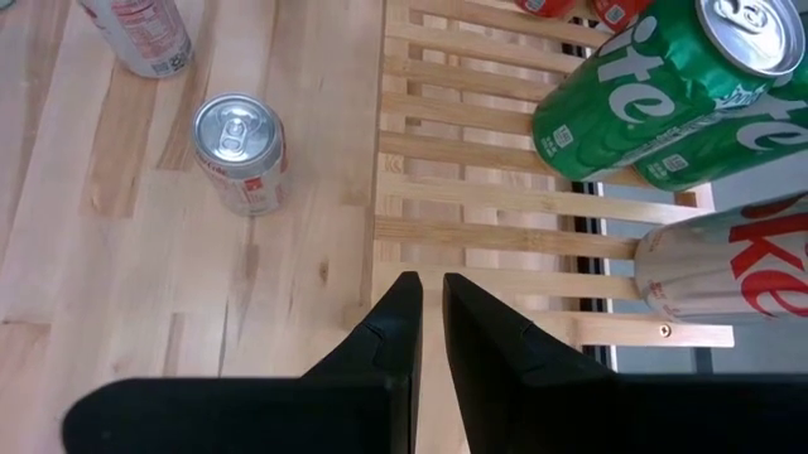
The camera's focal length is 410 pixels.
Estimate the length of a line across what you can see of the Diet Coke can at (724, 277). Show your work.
True size ≈ 6.1 cm
Opposite edges: (720, 214), (728, 323)
Size in pixels = √((728 − 720)² + (323 − 214)²) = 109 px
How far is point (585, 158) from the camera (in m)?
0.24
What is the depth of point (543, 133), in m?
0.26
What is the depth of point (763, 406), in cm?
3.5
